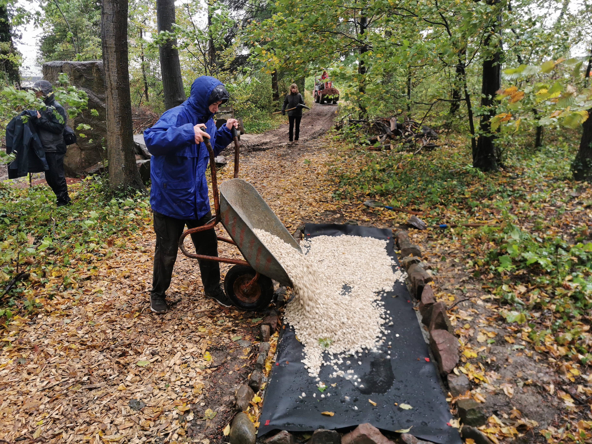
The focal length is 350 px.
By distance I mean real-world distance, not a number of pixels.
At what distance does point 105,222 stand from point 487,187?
6.01 meters

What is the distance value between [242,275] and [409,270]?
1.84 m

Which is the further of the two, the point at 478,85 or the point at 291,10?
the point at 478,85

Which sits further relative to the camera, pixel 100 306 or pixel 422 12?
pixel 422 12

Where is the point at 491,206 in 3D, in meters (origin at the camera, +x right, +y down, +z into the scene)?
(2.94, -0.23, 5.21)

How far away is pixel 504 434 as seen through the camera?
2055 mm

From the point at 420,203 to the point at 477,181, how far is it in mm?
1266

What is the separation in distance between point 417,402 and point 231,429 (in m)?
1.23

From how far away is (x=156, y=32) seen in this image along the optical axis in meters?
12.0

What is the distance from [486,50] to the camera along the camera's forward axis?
4.98 meters

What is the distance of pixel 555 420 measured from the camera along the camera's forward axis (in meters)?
2.14

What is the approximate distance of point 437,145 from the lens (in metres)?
8.99

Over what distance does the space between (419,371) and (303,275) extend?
3.93ft

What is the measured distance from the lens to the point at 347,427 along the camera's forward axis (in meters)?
2.13

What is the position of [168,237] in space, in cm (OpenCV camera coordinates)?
(-112, 14, 304)

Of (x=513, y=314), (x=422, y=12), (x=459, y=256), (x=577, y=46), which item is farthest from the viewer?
(x=577, y=46)

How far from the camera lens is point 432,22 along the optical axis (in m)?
5.30

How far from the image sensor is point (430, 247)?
14.9ft

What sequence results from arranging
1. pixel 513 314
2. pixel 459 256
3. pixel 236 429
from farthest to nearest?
pixel 459 256
pixel 513 314
pixel 236 429

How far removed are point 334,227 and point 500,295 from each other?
7.87ft

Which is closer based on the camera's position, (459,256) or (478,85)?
(459,256)

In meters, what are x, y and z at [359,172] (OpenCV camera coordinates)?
(1.37, -1.06, 7.46)

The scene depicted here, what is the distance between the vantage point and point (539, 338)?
2.77 metres
